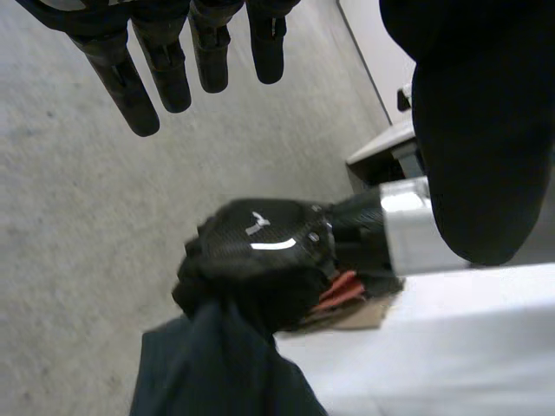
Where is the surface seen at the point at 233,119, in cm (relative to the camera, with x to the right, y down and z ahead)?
(-15.2, -31.2, 115.6)

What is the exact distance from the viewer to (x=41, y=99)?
0.686 metres

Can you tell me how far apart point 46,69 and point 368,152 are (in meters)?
1.393

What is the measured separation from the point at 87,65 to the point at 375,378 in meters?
0.873

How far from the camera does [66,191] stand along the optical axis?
2.203ft

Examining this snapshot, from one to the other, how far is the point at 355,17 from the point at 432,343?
100.25 inches

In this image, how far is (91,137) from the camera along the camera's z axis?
0.747 metres

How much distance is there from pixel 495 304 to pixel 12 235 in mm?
764

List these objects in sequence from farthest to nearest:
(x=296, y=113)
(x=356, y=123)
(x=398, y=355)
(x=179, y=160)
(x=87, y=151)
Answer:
(x=356, y=123)
(x=296, y=113)
(x=179, y=160)
(x=87, y=151)
(x=398, y=355)

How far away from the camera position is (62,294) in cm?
61.4

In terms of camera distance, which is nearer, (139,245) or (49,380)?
(49,380)

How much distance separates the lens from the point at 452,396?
0.351 m

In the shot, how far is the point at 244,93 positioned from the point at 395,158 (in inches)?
33.46

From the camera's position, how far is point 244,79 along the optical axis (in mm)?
1273

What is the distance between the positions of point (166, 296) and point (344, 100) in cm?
166.5

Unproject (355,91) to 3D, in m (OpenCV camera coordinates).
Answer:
(0.512, -0.791, 2.244)

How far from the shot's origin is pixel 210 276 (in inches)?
9.08

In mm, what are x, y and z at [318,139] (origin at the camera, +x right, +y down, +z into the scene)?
(190, -340, 1610)

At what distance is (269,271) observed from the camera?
0.223 m

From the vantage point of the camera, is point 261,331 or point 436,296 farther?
point 436,296

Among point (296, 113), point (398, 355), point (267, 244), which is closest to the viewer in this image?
point (267, 244)

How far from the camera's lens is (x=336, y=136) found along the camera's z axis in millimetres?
1776
